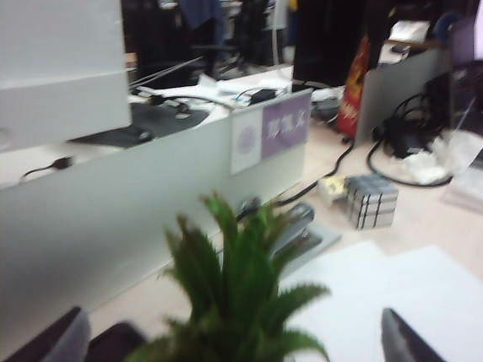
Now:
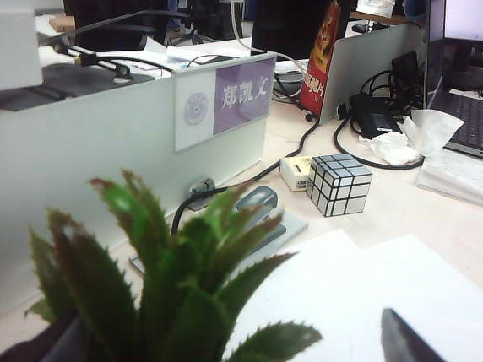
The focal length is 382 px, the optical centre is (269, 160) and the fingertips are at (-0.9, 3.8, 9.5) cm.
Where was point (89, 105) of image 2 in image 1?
[170, 142]
